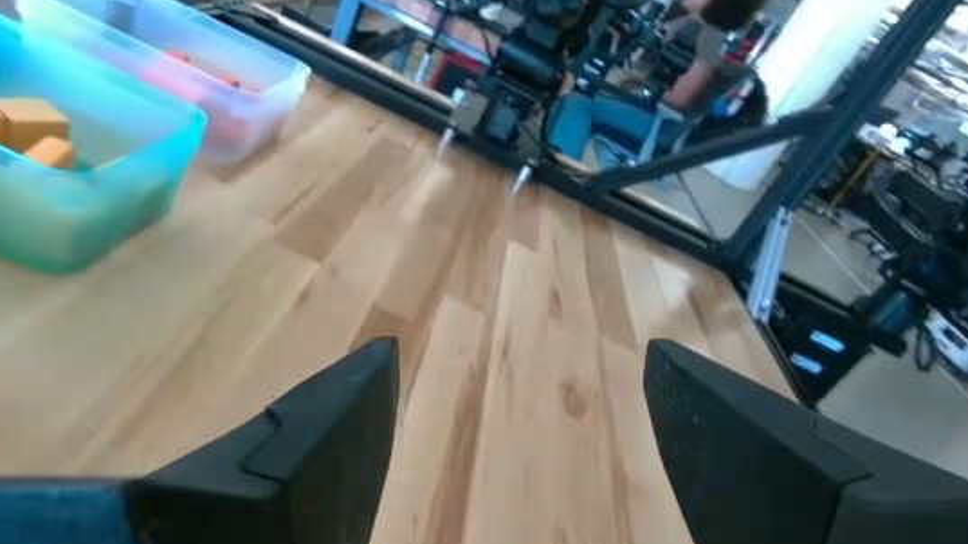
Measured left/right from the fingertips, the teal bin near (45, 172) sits 20.2 cm left.
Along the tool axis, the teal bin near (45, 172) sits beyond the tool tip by 15.6 cm.
